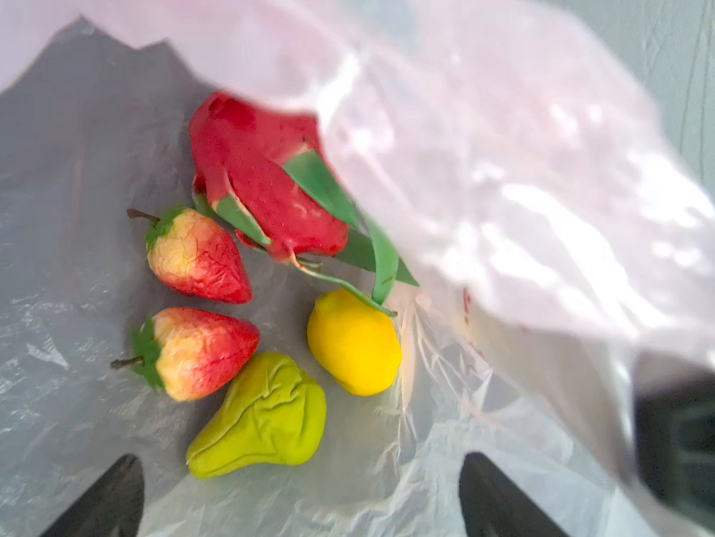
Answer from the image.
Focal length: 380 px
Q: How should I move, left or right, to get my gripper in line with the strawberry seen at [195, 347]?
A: Confirmed: left.
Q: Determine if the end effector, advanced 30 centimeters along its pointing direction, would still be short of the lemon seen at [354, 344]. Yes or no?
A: no
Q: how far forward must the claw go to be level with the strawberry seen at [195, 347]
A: The strawberry seen at [195, 347] is 10.4 centimeters ahead.
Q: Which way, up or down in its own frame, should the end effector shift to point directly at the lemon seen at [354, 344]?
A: The gripper should go down.
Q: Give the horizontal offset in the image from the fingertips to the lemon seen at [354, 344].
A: Roughly 3.8 centimeters right.
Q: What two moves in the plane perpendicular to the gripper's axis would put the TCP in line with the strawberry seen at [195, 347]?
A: It's 5.5 centimeters left and 4.0 centimeters down.
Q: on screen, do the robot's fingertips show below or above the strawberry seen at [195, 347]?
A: In the image, the robot's fingertips are below the strawberry seen at [195, 347].
